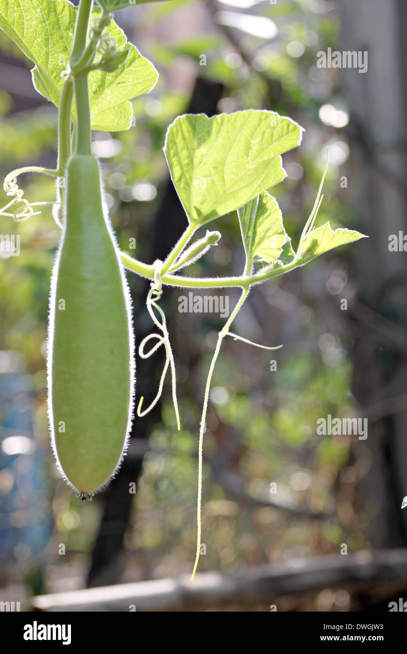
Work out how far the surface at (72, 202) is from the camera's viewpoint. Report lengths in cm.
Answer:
55.6 cm
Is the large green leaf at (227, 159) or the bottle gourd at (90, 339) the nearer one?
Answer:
the bottle gourd
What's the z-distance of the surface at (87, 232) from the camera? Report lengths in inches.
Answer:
21.8 in
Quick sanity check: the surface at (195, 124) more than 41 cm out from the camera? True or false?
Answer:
true
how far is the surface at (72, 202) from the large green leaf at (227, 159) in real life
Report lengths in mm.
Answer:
150 mm
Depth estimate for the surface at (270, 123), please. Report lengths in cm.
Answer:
62.9 cm
